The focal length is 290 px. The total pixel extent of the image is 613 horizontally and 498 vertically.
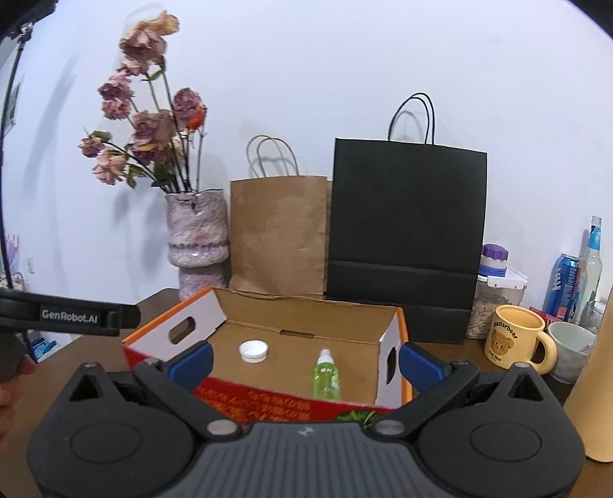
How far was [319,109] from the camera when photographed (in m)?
0.50

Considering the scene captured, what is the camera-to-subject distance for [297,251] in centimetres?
52.3

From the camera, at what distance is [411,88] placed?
0.45 metres

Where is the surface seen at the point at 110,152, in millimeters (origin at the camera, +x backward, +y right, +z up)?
(-414, -381, 241)

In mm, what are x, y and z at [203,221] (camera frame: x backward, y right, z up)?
(-517, -201, 108)

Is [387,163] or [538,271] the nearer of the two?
[387,163]

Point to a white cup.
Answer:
(571, 351)

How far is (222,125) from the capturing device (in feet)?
1.83

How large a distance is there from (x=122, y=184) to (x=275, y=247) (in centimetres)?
54.6

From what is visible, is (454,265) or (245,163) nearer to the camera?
(454,265)

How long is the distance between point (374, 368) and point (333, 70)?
56.2cm

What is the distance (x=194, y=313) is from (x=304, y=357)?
19.2cm

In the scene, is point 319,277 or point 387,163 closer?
point 387,163

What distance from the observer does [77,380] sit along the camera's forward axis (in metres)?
0.06

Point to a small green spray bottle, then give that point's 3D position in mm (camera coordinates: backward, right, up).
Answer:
(326,374), at (-336, 23, -120)

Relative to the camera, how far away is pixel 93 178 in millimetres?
699

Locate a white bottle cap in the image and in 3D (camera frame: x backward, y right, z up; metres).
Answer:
(254, 351), at (-0.404, -0.079, -0.109)

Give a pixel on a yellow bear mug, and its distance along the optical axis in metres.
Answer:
(515,337), 0.343 metres

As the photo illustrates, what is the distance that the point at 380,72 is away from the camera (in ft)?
1.47

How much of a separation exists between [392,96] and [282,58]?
0.25 meters

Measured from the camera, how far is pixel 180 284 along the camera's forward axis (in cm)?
57.4

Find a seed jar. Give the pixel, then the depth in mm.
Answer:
(496,295), 417 mm
